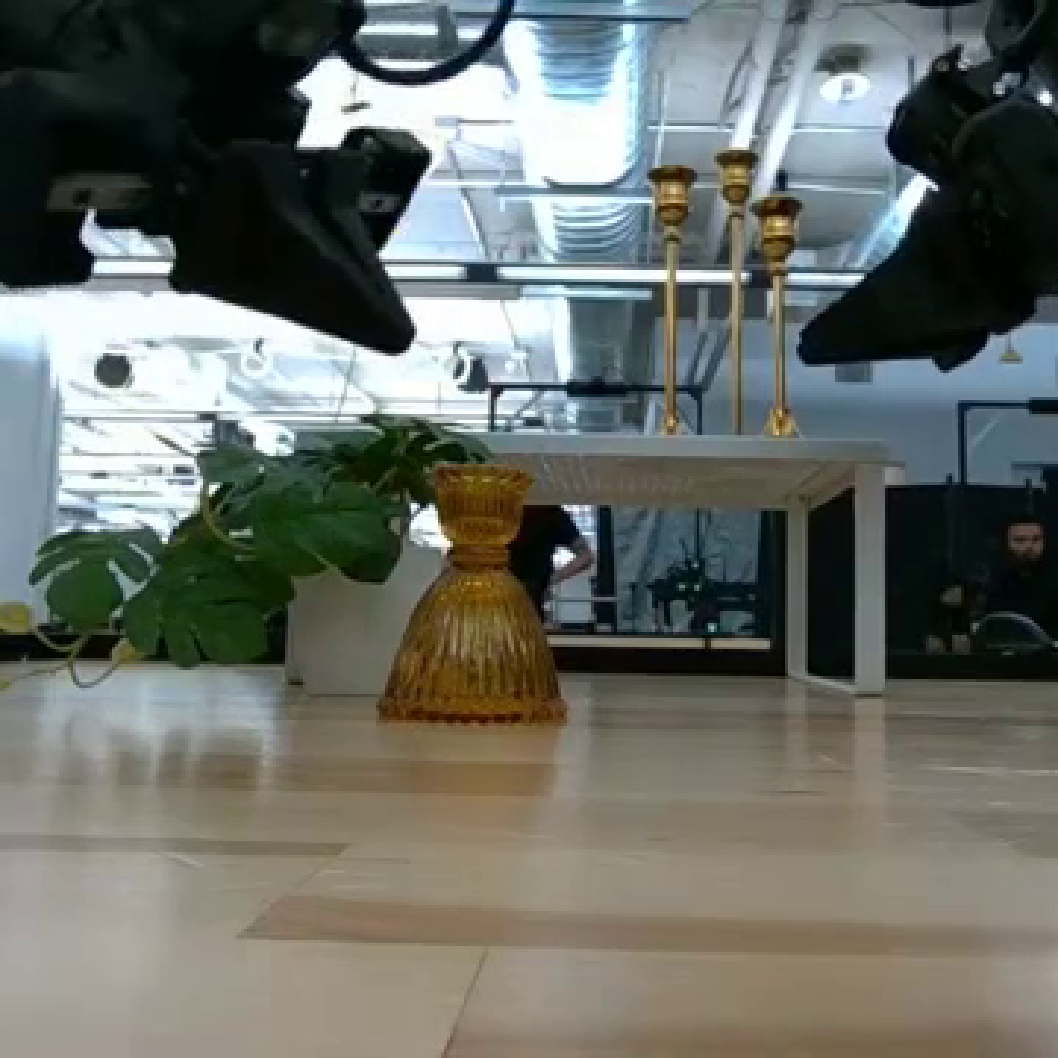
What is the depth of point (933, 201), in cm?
39.0
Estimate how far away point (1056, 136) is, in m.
0.339
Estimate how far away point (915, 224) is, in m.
0.402
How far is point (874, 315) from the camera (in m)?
0.413
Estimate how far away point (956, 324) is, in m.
0.408
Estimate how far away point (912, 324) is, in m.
0.407
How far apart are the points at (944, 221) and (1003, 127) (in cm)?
5.1
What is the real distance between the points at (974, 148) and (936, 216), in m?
0.033
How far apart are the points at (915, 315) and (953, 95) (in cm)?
9.3
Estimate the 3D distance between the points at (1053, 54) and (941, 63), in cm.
6.4
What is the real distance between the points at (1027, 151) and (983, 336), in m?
0.152
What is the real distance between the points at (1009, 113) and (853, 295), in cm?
9.5
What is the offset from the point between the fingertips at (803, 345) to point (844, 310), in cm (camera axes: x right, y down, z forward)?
1.4, -1.1, -2.0
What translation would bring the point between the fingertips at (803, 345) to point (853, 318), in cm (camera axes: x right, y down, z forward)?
1.7, -0.7, -2.2
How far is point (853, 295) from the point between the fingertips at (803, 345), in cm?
3.3
